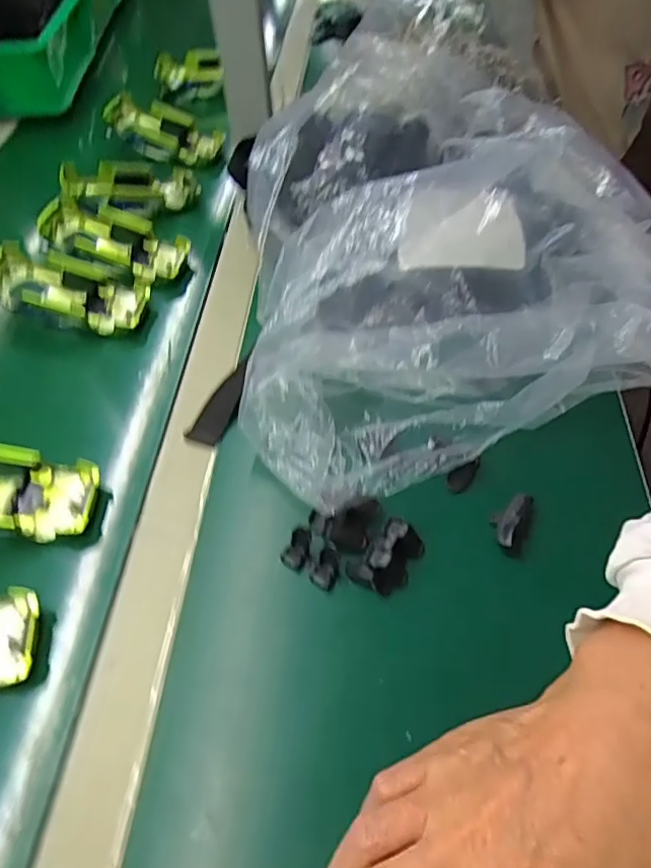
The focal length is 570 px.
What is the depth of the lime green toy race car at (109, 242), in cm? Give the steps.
Edge pixels: (38, 218), (184, 267)
Physical span ≈ 14.6 cm
Apparent span = √((184 − 38)² + (267 − 218)²) = 154 px
Depth = focal length × physical span / apparent span = 570 × 14.6 / 154 = 54.0 cm
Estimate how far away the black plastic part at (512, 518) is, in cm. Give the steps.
Edge pixels: (515, 495), (515, 549)
Physical span ≈ 3.5 cm
Apparent span = 549 − 495 = 54 px
Depth = focal length × physical span / apparent span = 570 × 3.5 / 54 = 36.9 cm
